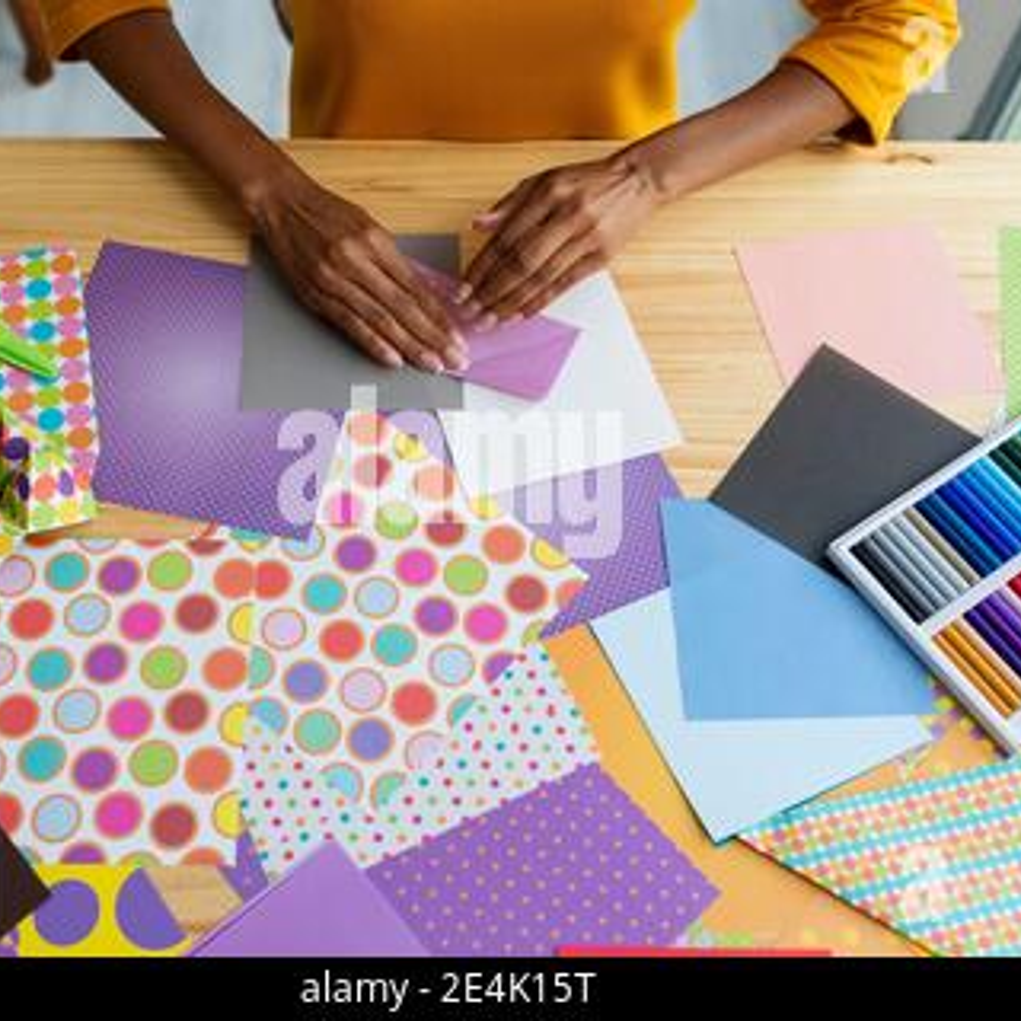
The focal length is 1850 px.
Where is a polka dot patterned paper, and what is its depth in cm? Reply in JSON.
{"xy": [397, 614], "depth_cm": 123.5}
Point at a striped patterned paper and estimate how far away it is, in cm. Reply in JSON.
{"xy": [961, 863], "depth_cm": 116.5}
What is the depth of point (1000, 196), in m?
1.420
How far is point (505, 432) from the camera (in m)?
1.310
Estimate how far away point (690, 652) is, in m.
1.228
